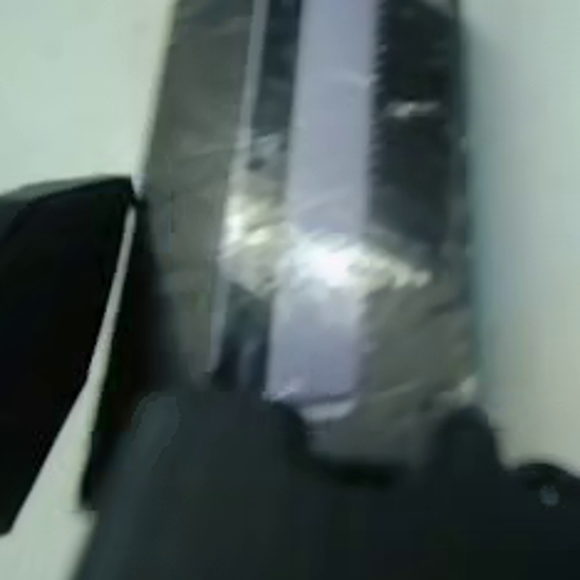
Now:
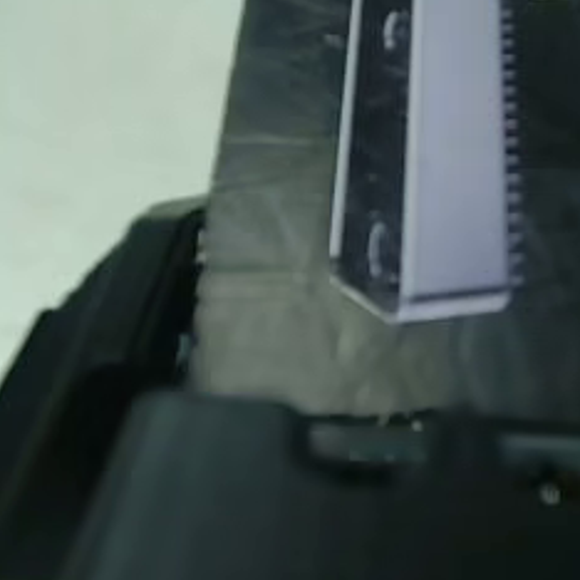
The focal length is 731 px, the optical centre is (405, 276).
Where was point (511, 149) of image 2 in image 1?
moved
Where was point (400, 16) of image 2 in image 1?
moved
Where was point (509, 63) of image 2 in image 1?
moved
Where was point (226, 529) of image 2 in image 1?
on the gripper
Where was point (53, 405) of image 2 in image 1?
on the gripper
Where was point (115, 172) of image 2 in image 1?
out of view
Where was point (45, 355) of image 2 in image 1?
on the gripper
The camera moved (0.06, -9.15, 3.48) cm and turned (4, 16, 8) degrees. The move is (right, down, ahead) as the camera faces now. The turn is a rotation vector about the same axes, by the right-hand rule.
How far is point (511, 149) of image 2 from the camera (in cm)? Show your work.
In image 1: it moved, so can't triangulate
Depth ~ 9.5 cm
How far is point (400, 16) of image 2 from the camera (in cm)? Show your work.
In image 1: it moved, so can't triangulate
Depth ~ 10.5 cm
